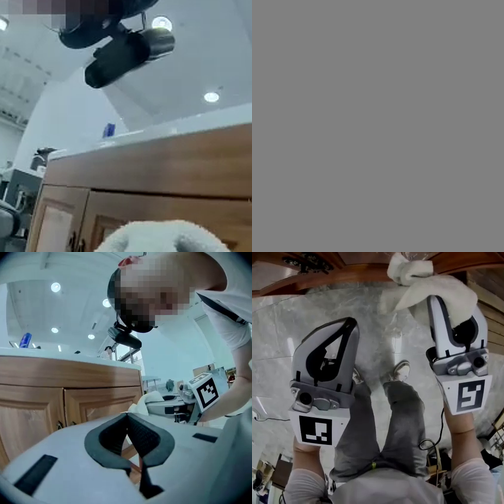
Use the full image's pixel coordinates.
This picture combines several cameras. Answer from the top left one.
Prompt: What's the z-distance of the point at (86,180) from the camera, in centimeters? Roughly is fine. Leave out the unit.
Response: 31

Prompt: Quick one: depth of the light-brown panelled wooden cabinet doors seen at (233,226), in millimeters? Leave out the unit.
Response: 116

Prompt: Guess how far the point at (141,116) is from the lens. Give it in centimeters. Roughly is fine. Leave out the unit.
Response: 952

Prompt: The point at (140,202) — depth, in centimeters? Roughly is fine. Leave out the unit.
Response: 20

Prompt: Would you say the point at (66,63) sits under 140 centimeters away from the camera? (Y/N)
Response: N

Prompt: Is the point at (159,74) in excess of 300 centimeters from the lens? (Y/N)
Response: Y

